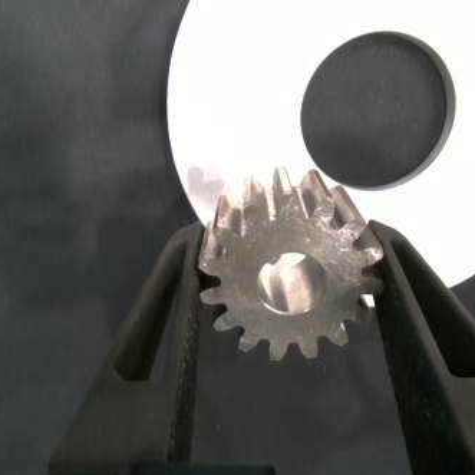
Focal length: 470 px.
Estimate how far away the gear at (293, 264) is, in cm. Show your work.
Physical size: about 3.8 cm
Endpoints: (200, 264), (372, 264)
Size in pixels = 372 - 200 = 172 px
Depth = focal length * physical size / size in pixels = 470 * 3.8 / 172 = 10.4 cm
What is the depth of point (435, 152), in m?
0.158
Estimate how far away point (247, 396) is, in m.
0.198
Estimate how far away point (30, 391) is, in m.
0.198
